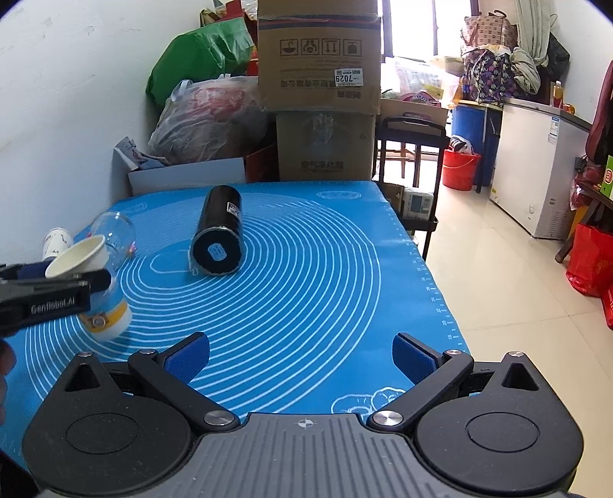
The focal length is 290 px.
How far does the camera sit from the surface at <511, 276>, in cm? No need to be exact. 109
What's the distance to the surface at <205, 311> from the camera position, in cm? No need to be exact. 30
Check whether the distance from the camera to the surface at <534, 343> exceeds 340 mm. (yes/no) Yes
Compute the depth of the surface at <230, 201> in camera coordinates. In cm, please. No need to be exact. 40
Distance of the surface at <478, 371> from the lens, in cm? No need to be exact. 8
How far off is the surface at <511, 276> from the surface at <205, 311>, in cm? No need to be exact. 132
